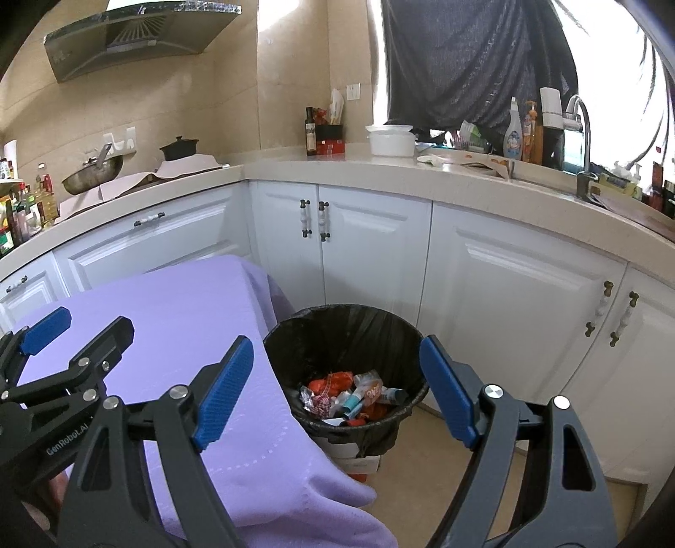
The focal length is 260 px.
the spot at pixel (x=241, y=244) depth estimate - 101 centimetres
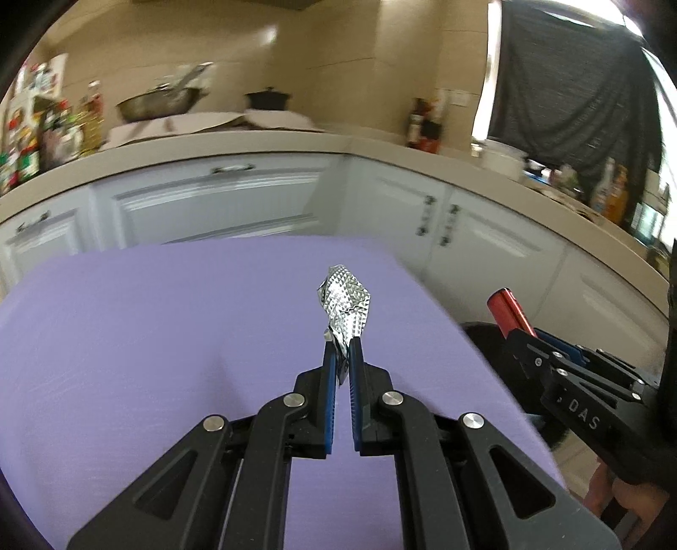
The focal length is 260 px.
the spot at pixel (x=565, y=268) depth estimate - 42 centimetres
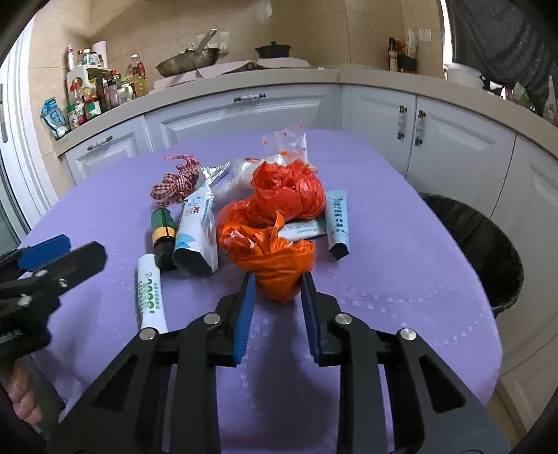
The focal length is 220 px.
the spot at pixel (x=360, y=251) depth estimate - 16 centimetres
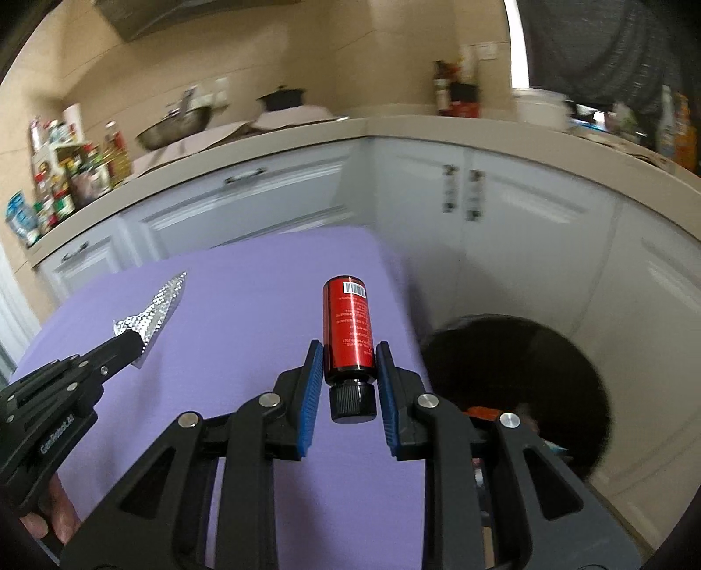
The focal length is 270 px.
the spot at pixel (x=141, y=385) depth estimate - 20 centimetres
